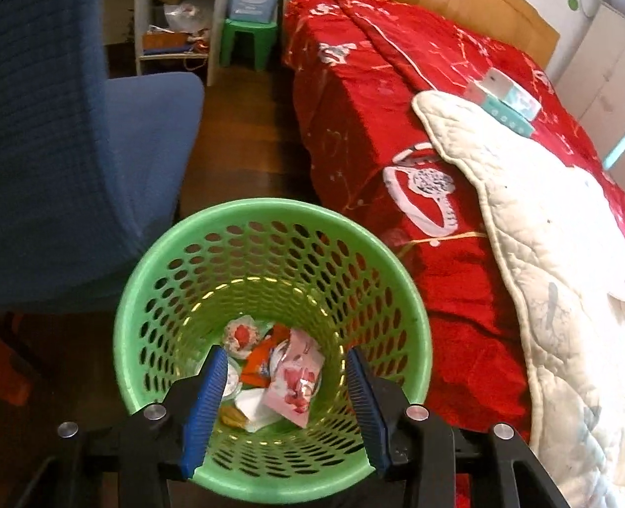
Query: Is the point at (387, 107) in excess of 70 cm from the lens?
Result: no
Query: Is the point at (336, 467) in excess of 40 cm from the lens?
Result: no
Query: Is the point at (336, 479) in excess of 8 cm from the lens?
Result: yes
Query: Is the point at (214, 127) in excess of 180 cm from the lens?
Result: no
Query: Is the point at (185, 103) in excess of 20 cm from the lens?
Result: yes
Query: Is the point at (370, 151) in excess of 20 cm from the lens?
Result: yes
